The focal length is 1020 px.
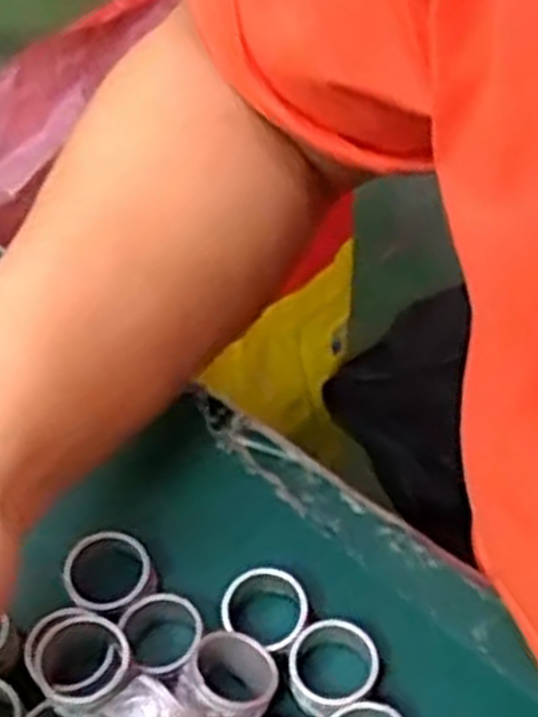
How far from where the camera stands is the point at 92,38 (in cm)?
73.1

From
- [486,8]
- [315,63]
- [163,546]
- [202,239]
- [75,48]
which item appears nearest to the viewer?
[486,8]

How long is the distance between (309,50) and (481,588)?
0.18m

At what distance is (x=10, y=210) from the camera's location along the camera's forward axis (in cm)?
68.5

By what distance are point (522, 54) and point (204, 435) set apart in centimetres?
20.5

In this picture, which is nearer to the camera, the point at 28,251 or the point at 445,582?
the point at 28,251

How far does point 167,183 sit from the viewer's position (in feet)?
1.02

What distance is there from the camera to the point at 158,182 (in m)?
0.31

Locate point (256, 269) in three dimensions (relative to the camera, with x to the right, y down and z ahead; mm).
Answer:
(-4, -29, 337)

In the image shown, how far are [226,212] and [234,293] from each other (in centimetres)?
2.6

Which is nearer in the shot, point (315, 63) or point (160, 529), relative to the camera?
point (315, 63)

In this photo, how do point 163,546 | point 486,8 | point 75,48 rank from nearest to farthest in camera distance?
point 486,8, point 163,546, point 75,48

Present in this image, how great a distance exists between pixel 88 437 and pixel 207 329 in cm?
5.4

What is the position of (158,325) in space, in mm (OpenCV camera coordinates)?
(-33, -10, 311)

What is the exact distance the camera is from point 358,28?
0.27m

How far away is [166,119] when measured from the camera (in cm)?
32.2

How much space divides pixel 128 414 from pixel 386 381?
158mm

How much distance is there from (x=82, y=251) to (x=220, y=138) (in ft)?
0.19

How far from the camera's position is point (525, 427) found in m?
0.24

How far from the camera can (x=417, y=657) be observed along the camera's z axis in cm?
32.2

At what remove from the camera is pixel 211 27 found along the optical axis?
328mm

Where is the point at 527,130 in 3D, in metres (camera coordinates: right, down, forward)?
(0.058, -0.050, 0.228)

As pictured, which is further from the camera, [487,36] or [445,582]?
[445,582]
